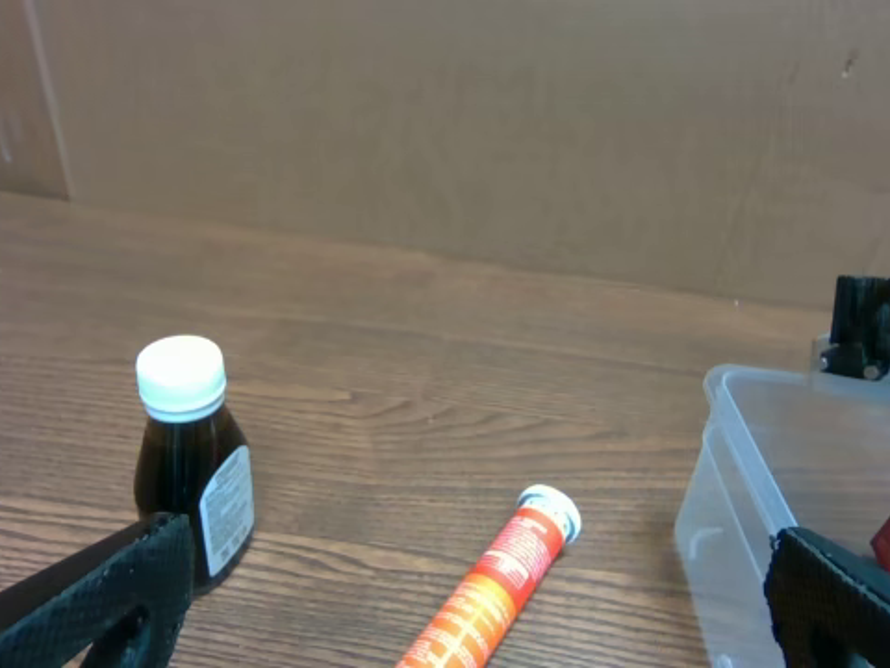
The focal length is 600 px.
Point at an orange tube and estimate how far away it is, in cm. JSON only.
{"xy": [462, 637], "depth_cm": 22.8}
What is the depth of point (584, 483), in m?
0.35
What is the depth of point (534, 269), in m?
0.61
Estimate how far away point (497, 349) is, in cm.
47.1
